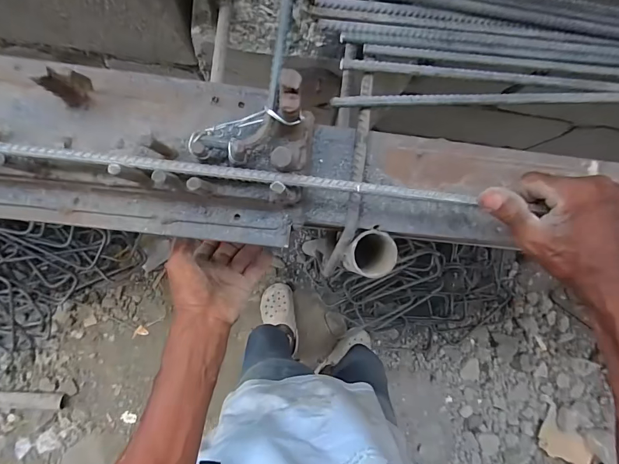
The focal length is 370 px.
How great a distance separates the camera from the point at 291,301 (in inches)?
48.36

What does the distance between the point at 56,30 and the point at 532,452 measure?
177.0 cm

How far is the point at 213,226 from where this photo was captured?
0.356 m

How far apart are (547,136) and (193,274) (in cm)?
74.6

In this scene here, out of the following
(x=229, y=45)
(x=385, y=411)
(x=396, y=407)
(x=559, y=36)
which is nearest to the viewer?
(x=559, y=36)

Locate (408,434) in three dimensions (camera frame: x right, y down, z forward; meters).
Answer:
(0.343, 0.699, 1.261)

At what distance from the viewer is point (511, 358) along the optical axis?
4.310 ft

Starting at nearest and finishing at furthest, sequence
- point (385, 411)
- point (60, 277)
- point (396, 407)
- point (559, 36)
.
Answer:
1. point (559, 36)
2. point (385, 411)
3. point (60, 277)
4. point (396, 407)

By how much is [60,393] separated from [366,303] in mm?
1002

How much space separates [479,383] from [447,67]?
1262mm

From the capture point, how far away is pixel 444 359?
4.187ft

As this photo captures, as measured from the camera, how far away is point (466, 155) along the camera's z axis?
372mm

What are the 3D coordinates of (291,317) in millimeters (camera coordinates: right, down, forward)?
(-61, 287, 1219)

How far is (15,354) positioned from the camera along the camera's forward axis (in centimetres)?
112.9

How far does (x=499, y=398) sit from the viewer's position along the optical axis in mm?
1310

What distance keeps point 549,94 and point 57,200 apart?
48.0 cm

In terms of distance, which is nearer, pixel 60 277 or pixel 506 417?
pixel 60 277

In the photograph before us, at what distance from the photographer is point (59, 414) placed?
44.90 inches

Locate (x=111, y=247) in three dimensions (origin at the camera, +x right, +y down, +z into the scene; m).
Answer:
(-0.619, 0.048, 1.139)

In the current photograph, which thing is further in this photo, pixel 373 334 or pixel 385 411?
pixel 373 334

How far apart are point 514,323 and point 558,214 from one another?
120.6 centimetres

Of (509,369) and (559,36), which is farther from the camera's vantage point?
(509,369)

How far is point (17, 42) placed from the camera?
577mm
